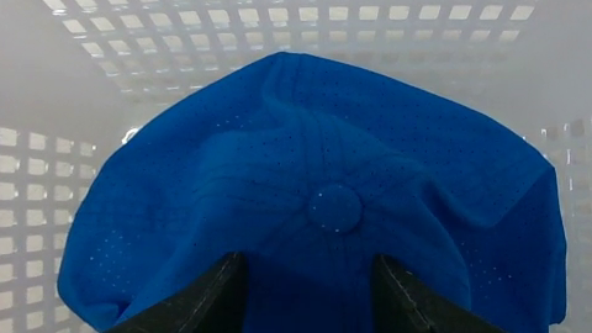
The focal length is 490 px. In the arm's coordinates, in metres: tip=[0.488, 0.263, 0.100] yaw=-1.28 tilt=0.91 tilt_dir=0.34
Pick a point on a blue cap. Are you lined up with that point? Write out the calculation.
Blue cap: pixel (308, 165)
Where the gripper would land, going straight down: (298, 256)
Gap right in the image ≈ 0.003 m
Gap up in the image ≈ 0.028 m
Image right, in the arm's axes = (cos(yaw), sin(yaw)) = (cos(-1.28), sin(-1.28)) = (0.287, -0.958)
Image up, in the arm's axes = (-sin(yaw), cos(yaw)) = (0.958, 0.287)
Move = gap right × image right + gap up × image up = 0.003 × (0.287, -0.958) + 0.028 × (0.958, 0.287) = (0.028, 0.005) m
New position = tip + move = (0.488, 0.263) + (0.028, 0.005) = (0.516, 0.268) m
Distance to move = √(0.028² + 0.005²) = 0.028 m
Lined up (within 0.02 m)? 0.028 ≥ 0.02, so no
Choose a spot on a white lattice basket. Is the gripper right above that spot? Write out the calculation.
White lattice basket: pixel (555, 21)
Where the gripper would land, going straight down: (298, 256)
Gap right in the image ≈ 0.084 m
Gap up in the image ≈ 0.077 m
Image right, in the arm's axes = (cos(yaw), sin(yaw)) = (cos(-1.28), sin(-1.28)) = (0.287, -0.958)
Image up, in the arm's axes = (-sin(yaw), cos(yaw)) = (0.958, 0.287)
Move = gap right × image right + gap up × image up = 0.084 × (0.287, -0.958) + 0.077 × (0.958, 0.287) = (0.098, -0.058) m
New position = tip + move = (0.488, 0.263) + (0.098, -0.058) = (0.586, 0.205) m
Distance to move = √(0.098² + (-0.058)²) = 0.114 m
Lined up (within 0.02 m)? 0.114 ≥ 0.02, so no
